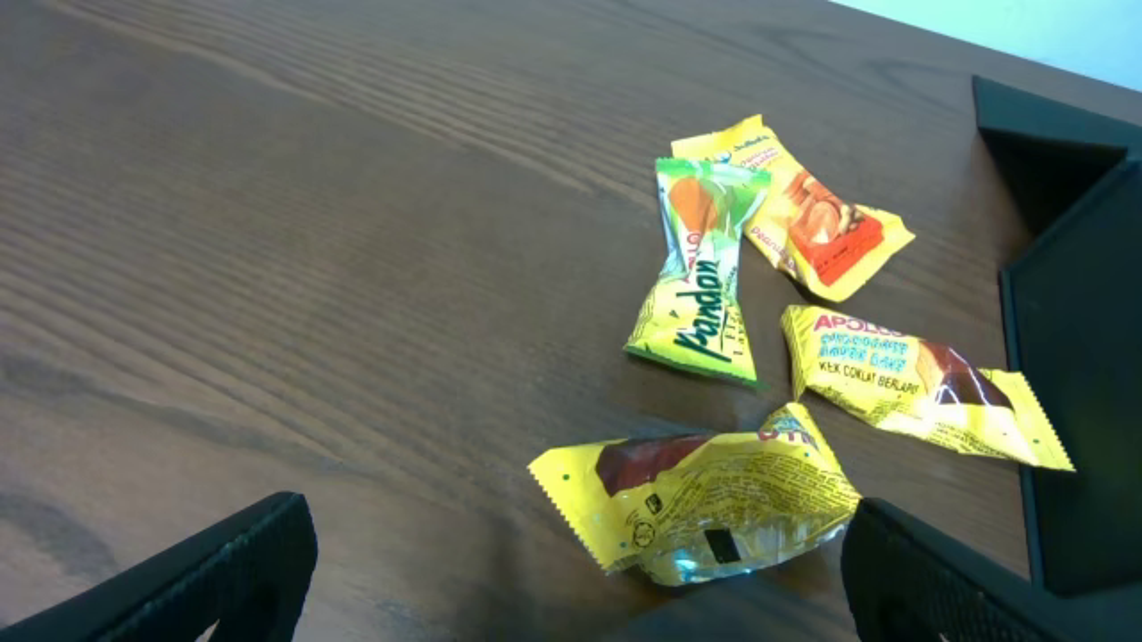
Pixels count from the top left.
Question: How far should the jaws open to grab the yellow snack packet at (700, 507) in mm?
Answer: 45 mm

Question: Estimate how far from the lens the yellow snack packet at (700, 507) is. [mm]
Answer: 181 mm

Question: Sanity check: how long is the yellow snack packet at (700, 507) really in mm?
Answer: 91 mm

